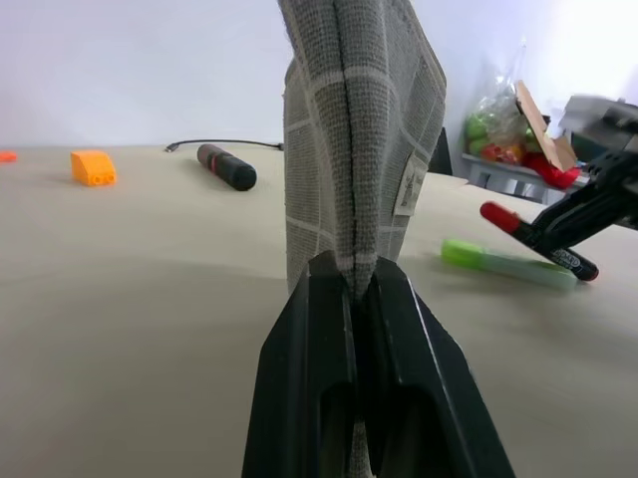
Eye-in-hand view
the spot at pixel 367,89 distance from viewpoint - 7cm.
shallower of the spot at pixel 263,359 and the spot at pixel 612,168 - The spot at pixel 263,359.
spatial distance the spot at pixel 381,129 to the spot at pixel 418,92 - 8cm.
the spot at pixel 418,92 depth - 14cm.
